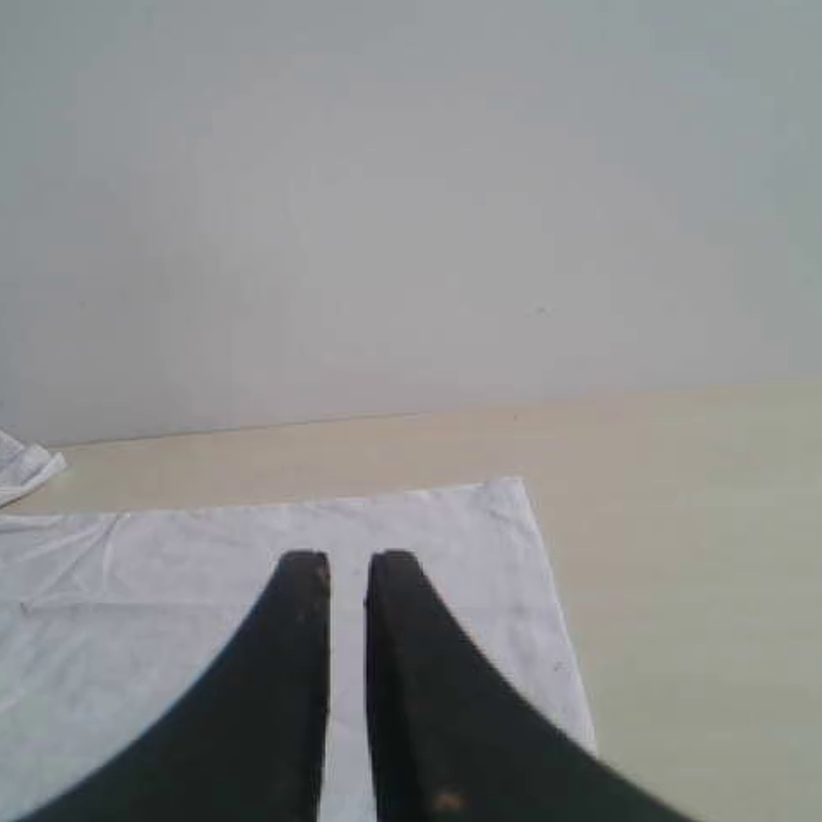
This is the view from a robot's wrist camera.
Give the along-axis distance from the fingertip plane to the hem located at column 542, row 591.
11.5 inches

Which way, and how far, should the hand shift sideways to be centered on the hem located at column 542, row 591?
Right 4.4 inches

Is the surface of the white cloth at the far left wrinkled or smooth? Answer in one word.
Wrinkled

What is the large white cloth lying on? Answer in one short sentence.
The white cloth is lying on a pale wooden-looking surface.

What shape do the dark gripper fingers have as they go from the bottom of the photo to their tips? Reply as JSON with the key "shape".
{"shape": "tapered"}

